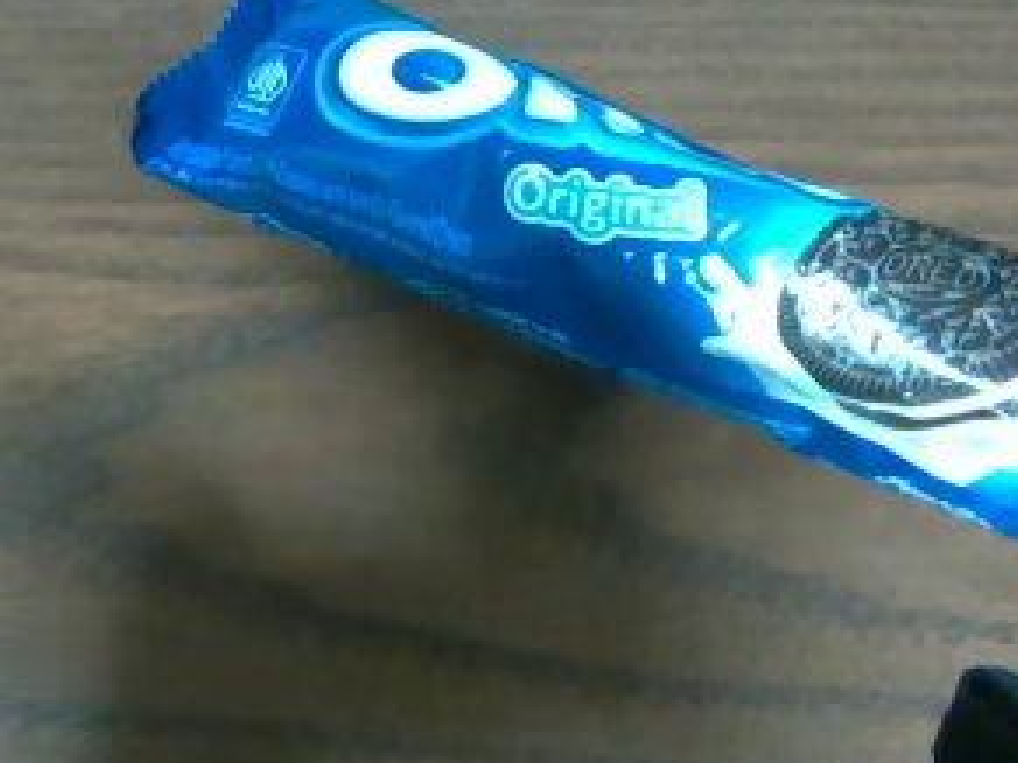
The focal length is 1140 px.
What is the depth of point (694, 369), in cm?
17.9
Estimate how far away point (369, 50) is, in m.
0.191
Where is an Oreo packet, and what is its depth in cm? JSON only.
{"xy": [946, 365], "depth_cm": 16.7}
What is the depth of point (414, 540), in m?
0.199
